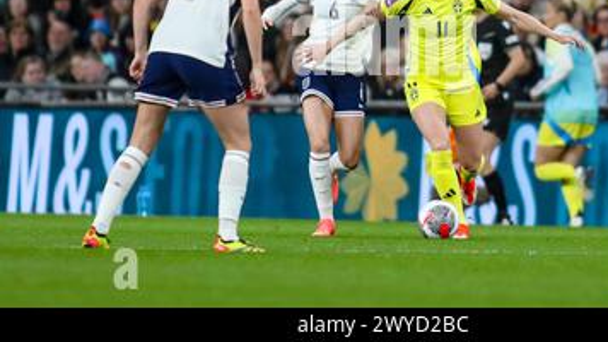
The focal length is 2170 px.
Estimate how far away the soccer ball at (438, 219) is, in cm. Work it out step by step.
Endpoints: (418, 219), (457, 219)
Real span ~ 29.3 cm
Span in the image = 457 - 418 = 39 px
Depth = focal length * real span / span in the image = 2170 * 29.3 / 39 = 1630.3 cm
